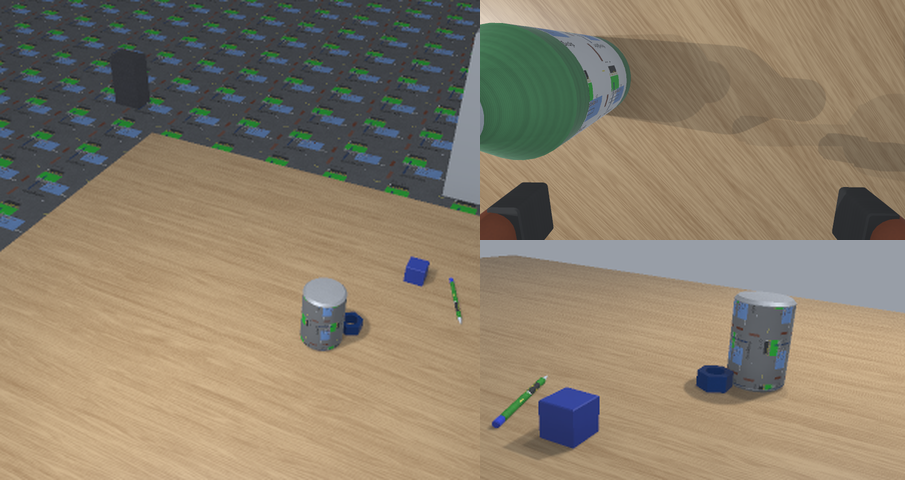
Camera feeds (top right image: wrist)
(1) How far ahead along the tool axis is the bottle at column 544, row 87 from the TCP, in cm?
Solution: 2.8 cm
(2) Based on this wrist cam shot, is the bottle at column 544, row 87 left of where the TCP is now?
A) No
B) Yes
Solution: B
